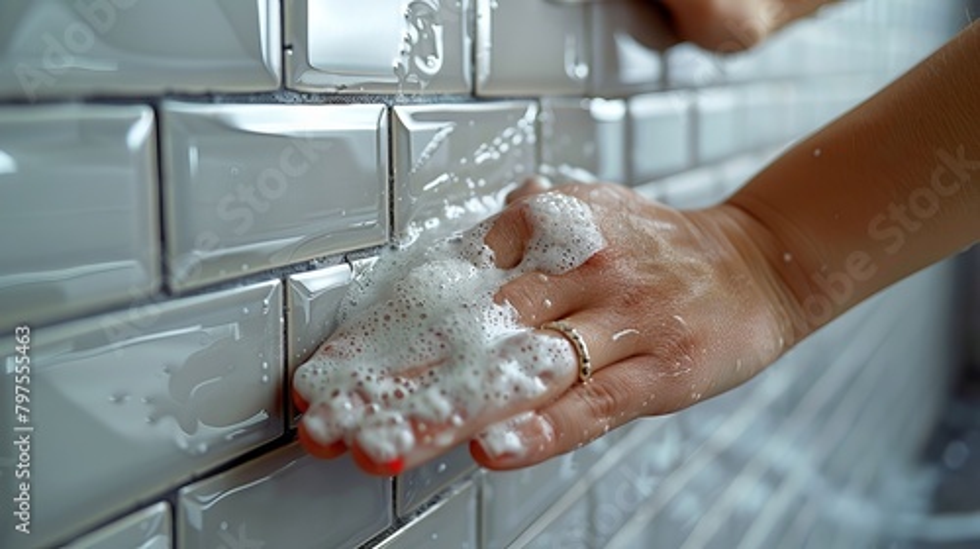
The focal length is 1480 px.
Straight-line distance, the white ceramic tile at (269, 185) to the gold ring at (575, 344): 0.12 metres.
From one end to the other, the gold ring at (575, 344) is roughly 0.02 metres.
The distance from the camera to the gold ring at (575, 344) comes out to 0.51 metres.
